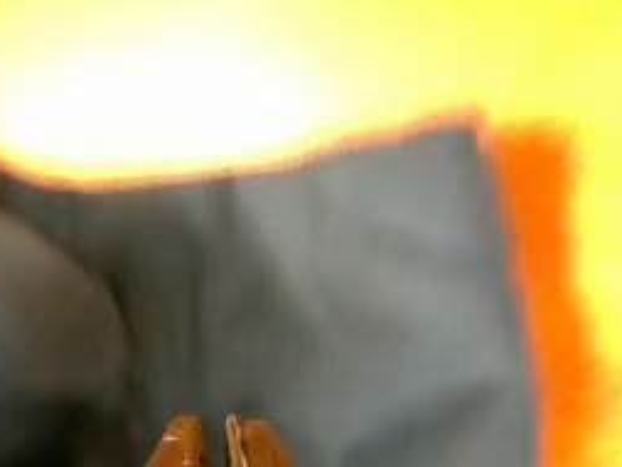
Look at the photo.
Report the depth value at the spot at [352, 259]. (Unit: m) 0.313 meters
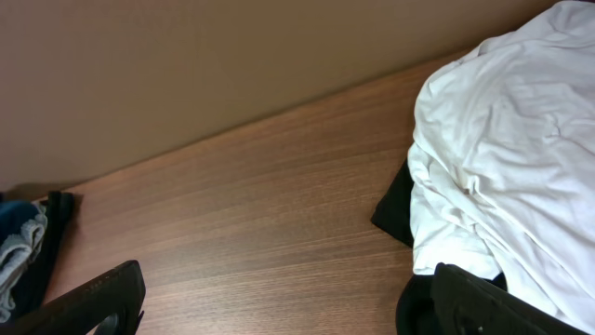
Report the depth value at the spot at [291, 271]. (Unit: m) 0.354 meters
